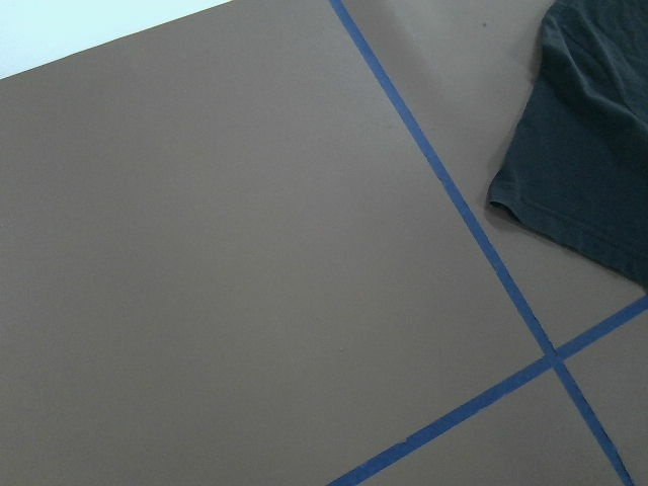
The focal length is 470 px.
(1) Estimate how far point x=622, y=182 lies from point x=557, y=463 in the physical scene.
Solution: Approximately 24.3 centimetres
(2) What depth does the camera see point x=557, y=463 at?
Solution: Approximately 34.1 centimetres
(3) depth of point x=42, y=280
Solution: Approximately 34.9 centimetres
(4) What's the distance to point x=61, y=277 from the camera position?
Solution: Approximately 35.0 centimetres
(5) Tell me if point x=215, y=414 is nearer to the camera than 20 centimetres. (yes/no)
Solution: No
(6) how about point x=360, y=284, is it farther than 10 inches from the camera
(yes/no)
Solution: Yes
